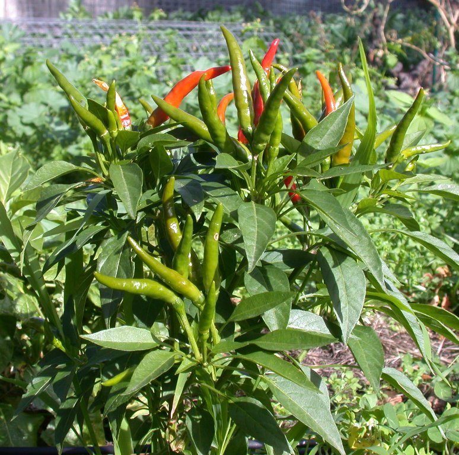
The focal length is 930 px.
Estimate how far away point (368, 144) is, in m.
0.573
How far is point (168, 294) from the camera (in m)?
0.533
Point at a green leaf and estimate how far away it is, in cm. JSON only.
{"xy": [364, 144], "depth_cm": 57.5}
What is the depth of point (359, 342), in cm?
59.4
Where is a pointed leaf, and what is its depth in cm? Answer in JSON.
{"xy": [343, 287], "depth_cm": 55.5}
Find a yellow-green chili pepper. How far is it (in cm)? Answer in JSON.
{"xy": [349, 125], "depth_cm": 58.7}
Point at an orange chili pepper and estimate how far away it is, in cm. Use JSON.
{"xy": [184, 92], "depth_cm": 61.6}
